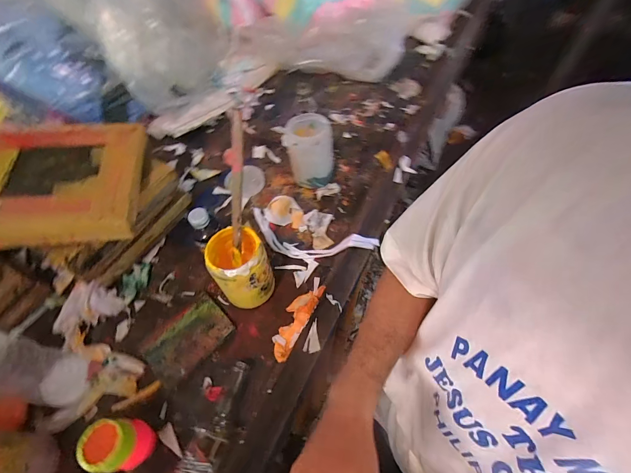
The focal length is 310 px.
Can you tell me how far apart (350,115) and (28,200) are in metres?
0.717

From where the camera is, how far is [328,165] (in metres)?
0.651

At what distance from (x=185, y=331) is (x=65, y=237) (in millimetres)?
239

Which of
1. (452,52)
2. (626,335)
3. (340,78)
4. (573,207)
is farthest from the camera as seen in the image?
(452,52)

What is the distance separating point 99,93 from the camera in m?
0.720

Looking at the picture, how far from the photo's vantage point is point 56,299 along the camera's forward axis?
60.0 centimetres

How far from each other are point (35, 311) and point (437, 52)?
1256 millimetres

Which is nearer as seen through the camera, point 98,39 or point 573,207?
point 573,207

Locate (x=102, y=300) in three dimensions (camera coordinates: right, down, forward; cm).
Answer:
(-40.3, 12.1, 58.6)

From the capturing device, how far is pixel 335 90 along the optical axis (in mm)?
913

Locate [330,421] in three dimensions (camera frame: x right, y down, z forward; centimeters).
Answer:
(1.6, 19.6, 32.9)

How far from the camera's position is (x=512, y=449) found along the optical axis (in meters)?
0.256

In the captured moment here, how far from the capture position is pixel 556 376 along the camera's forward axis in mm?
201

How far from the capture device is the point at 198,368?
1.728ft

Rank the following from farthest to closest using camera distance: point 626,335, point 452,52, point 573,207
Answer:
point 452,52 > point 573,207 > point 626,335

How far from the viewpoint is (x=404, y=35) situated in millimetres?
1010

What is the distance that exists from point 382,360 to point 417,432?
0.117 metres

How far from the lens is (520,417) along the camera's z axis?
9.27 inches

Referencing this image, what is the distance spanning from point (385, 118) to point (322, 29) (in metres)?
0.308

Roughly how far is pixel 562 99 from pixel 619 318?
0.143 metres

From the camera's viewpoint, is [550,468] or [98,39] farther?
[98,39]

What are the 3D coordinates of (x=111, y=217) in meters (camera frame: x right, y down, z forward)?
(-0.320, -0.029, 0.485)

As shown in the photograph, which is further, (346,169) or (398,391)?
(346,169)
